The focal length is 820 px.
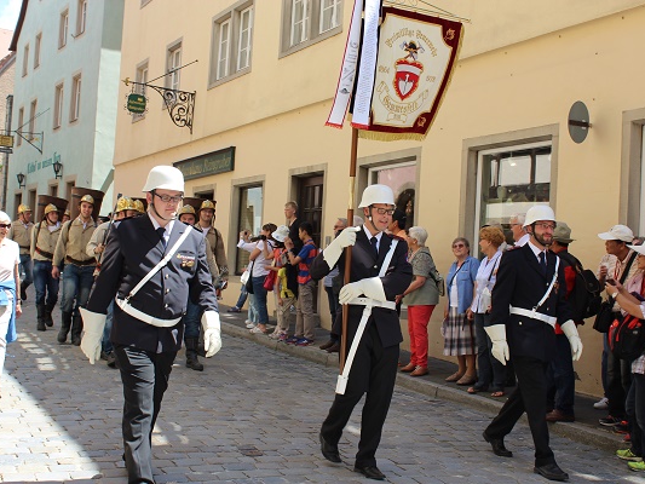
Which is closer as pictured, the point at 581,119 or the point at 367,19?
the point at 367,19

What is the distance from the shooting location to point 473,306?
8698 millimetres

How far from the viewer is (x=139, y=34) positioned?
75.8ft

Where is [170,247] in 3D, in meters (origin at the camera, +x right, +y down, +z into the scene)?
(-0.96, 0.03, 5.14)

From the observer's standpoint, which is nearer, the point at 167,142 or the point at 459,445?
the point at 459,445

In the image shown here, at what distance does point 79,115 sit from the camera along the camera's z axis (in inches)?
1109

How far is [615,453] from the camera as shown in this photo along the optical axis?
21.6ft

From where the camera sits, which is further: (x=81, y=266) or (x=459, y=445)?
(x=81, y=266)

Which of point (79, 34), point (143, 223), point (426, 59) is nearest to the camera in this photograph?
point (143, 223)

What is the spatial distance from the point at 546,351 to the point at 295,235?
6839 mm

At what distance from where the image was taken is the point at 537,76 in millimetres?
9603

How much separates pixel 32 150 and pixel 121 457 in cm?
3007

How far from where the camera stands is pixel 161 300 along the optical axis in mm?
5031

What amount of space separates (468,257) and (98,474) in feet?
17.3

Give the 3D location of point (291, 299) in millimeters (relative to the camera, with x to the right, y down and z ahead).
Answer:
(-461, 844, 12003)

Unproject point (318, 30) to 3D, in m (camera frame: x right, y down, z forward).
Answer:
(-0.06, -3.76, 14.55)

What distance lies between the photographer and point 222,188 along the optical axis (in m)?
18.2

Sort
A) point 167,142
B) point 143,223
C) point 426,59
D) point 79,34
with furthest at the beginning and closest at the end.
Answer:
1. point 79,34
2. point 167,142
3. point 426,59
4. point 143,223

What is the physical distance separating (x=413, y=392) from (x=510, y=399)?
9.36 ft

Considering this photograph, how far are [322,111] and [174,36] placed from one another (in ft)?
26.6

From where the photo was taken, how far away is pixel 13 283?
7900mm

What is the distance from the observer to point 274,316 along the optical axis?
597 inches

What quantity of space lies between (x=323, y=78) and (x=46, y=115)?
20.6 m
